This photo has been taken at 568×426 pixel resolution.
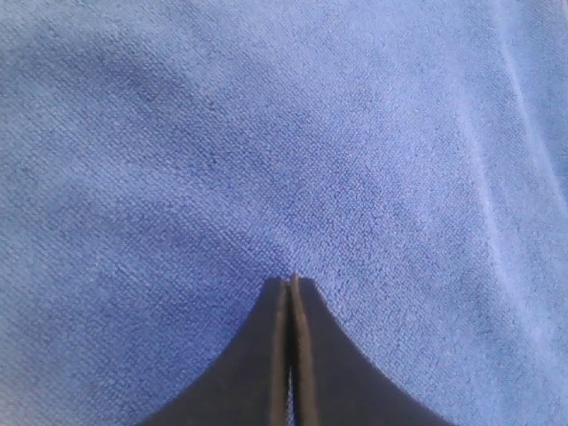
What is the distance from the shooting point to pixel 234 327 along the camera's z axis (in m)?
0.119

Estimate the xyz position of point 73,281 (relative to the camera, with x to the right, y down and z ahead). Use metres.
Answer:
(-0.050, 0.021, 0.106)

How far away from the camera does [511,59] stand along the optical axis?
170mm

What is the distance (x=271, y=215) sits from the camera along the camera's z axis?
5.00 inches

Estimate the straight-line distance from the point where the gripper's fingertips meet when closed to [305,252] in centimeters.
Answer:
1.8

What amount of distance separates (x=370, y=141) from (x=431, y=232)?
36 millimetres

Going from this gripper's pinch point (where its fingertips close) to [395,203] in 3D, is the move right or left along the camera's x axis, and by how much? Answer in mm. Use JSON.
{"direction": "right", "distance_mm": 35}

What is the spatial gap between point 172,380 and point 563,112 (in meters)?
0.170

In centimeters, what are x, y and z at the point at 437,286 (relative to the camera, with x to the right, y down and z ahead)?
(5.1, 3.1, 14.5)

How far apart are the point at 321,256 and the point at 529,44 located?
121 millimetres

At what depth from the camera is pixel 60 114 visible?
0.111m

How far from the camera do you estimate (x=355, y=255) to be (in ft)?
0.445

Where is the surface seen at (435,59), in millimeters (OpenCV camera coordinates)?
(55, -48, 158)

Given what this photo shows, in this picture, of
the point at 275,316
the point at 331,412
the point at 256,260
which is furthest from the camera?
the point at 256,260

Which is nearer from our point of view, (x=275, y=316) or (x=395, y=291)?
(x=275, y=316)

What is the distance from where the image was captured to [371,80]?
0.146 metres

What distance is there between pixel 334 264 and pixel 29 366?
82mm

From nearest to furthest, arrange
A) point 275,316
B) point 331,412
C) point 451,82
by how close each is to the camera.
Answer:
point 331,412 < point 275,316 < point 451,82

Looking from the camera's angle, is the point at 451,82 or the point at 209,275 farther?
the point at 451,82

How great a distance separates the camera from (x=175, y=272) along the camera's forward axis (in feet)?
0.379

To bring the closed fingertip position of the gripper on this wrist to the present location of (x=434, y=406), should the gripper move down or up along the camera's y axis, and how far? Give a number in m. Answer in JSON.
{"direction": "down", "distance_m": 0.035}

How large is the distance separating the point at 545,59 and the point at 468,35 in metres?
0.035

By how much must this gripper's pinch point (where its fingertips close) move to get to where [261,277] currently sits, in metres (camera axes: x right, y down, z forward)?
(-0.008, -0.008, 0.003)

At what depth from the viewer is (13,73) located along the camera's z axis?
108 mm

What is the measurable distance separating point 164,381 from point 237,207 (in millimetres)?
49

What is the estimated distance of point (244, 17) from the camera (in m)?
0.133

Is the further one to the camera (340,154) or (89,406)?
(340,154)
